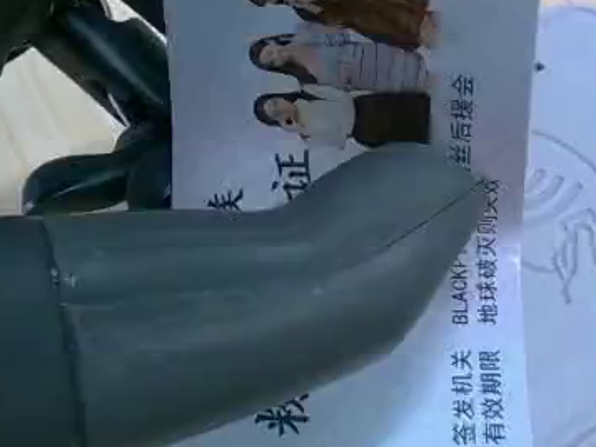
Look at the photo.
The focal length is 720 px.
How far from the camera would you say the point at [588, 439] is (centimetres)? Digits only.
12.1
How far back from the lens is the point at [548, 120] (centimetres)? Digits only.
16.3
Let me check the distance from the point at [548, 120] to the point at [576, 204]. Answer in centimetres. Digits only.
2.5
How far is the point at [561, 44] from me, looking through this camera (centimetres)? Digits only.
17.9
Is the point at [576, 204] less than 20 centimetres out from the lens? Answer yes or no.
Yes.
